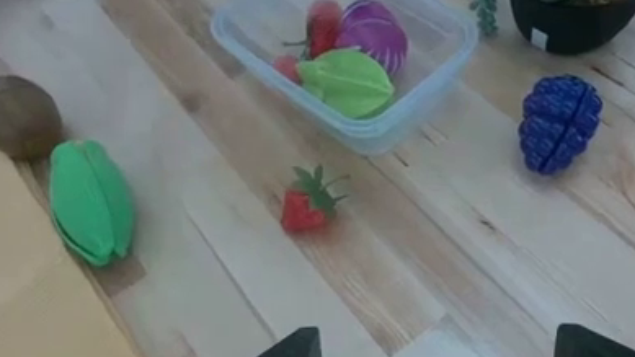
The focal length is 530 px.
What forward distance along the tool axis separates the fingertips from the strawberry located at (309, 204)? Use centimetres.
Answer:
Along the tool axis, the strawberry located at (309, 204) sits beyond the tool tip by 22.2 cm.
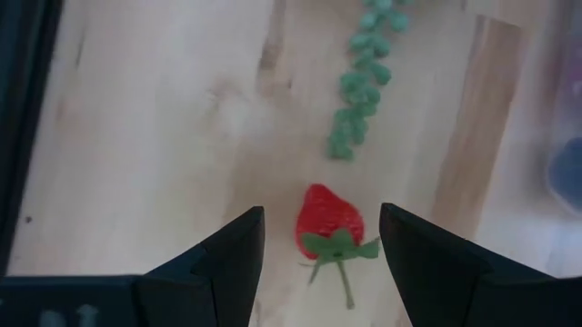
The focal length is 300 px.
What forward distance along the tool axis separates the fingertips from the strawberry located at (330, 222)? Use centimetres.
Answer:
Along the tool axis, the strawberry located at (330, 222) sits beyond the tool tip by 1.1 cm.
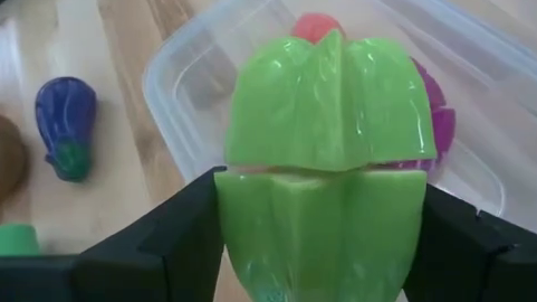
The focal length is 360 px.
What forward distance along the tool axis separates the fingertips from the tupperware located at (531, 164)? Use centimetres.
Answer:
Along the tool axis, the tupperware located at (531, 164) sits beyond the tool tip by 3.9 cm.
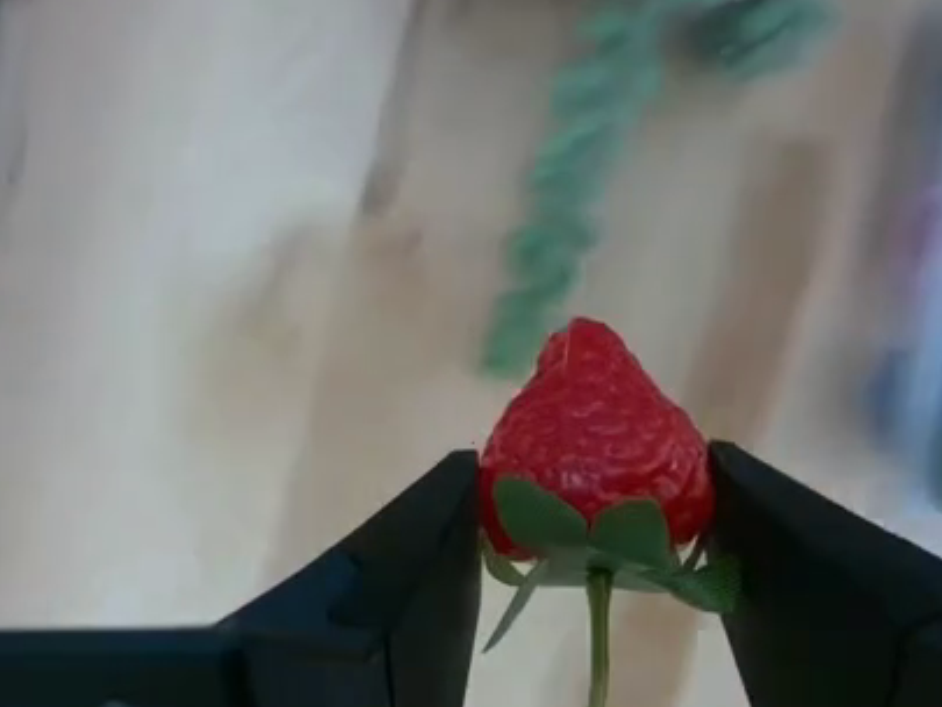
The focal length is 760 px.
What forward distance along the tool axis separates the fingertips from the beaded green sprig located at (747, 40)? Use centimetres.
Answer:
Along the tool axis, the beaded green sprig located at (747, 40) sits beyond the tool tip by 10.2 cm.
